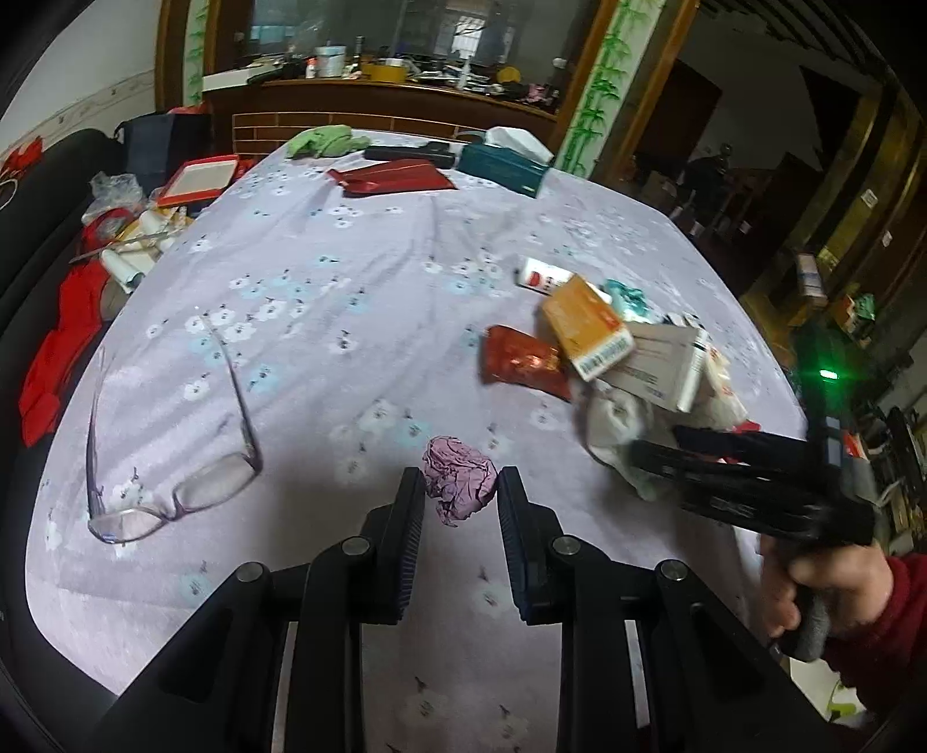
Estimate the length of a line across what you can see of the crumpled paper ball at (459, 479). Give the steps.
True size ≈ 3.3 cm
Opposite edges: (434, 437), (478, 511)
Size in the image = √((478 - 434)² + (511 - 437)²) = 86 px
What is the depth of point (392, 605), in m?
0.063
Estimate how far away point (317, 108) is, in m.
0.784
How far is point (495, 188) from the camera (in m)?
0.514
